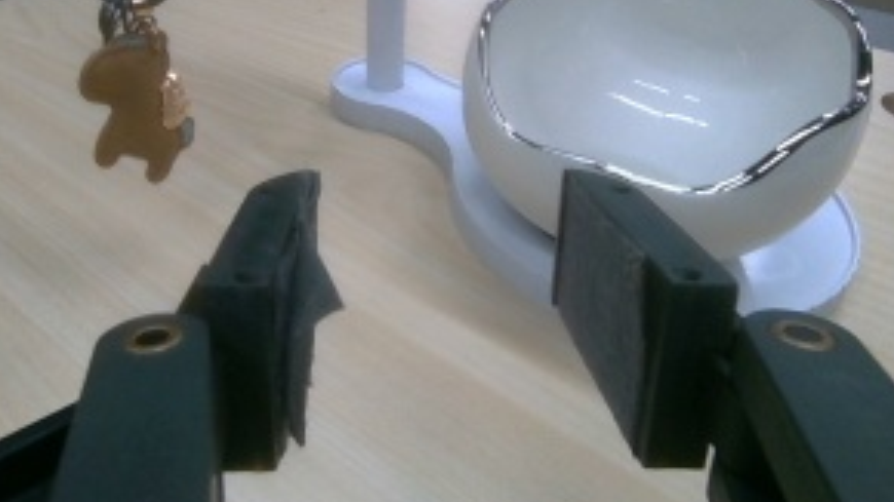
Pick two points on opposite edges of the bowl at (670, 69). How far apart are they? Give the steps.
Physical size ≈ 11.8 cm
Opposite edges: (470, 53), (866, 112)
Size in pixels = √((866 − 470)² + (112 − 53)²) = 400 px
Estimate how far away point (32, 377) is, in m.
0.218
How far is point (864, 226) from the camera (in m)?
0.287
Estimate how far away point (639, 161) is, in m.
0.268
